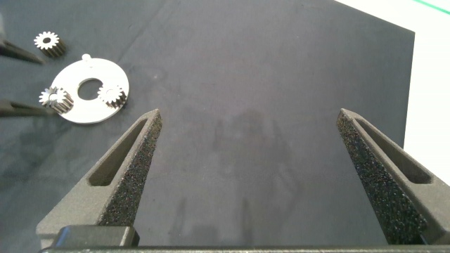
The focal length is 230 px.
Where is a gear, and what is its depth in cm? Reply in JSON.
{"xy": [49, 43], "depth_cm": 43.8}
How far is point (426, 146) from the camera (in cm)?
47.7
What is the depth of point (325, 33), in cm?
56.4
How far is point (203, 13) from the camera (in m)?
0.545
